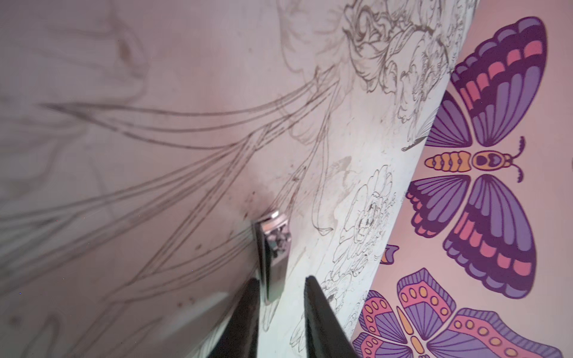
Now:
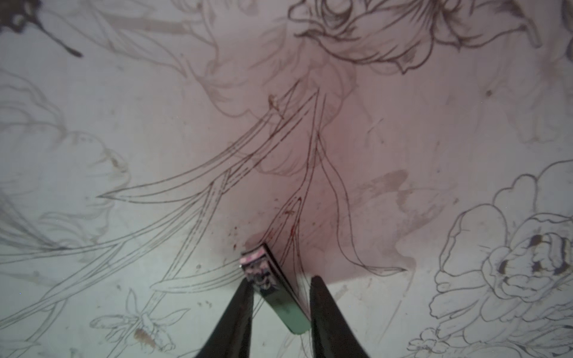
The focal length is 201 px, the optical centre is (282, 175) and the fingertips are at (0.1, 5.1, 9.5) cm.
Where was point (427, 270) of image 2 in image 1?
[339, 228]
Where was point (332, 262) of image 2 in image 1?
[304, 227]
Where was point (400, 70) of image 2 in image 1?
[366, 90]
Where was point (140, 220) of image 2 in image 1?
[135, 171]
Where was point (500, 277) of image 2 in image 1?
[358, 229]
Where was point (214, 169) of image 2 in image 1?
[257, 119]
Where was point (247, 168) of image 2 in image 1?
[283, 127]
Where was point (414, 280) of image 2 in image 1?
[333, 237]
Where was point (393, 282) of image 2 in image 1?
[326, 239]
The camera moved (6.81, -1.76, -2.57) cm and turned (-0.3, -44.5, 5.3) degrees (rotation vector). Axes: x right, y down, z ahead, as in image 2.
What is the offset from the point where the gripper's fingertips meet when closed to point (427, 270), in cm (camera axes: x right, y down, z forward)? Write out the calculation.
In image 1: (339, 228)
Lens distortion: small
With the camera's turn undone = (339, 228) rotated by (0.3, 44.5, -5.3) degrees = (648, 255)
Disparity in x = 648 − 427 = 221 px
Pixels from centre = 648 − 282 = 366 px
Depth = (focal length × move right − pixels from centre × move ahead) ÷ disparity = (201 × 6.81 − 366 × (-2.57)) ÷ 221 = (1368.81 − (-940.62)) ÷ 221 = 2309.43 ÷ 221 = 10.4 cm
Right of the camera ≈ 7.5 cm
Down from the camera ≈ 4.7 cm
From the fingertips = (right, down, depth) − fingertips = (7.5, 4.7, 10.4) − (0.1, 5.1, 9.5) = (7.4, -0.4, 0.9) cm
Between the fingers? no
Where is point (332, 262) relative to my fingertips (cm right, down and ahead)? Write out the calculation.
In image 1: (304, 227)
Lens distortion: small
With the camera's turn undone = (304, 227) rotated by (0.3, 44.5, -5.3) degrees = (537, 242)
Disparity in x = 537 − 332 = 205 px
Pixels from centre = 537 − 282 = 255 px
Depth = (focal length × move right − pixels from centre × move ahead) ÷ disparity = (201 × 6.81 − 255 × (-2.57)) ÷ 205 = (1368.81 − (-655.35)) ÷ 205 = 2024.16 ÷ 205 = 9.9 cm
Right of the camera ≈ 2.5 cm
Down from the camera ≈ 4.0 cm
From the fingertips = (right, down, depth) − fingertips = (2.5, 4.0, 9.9) − (0.1, 5.1, 9.5) = (2.4, -1.1, 0.4) cm
Between the fingers? maybe
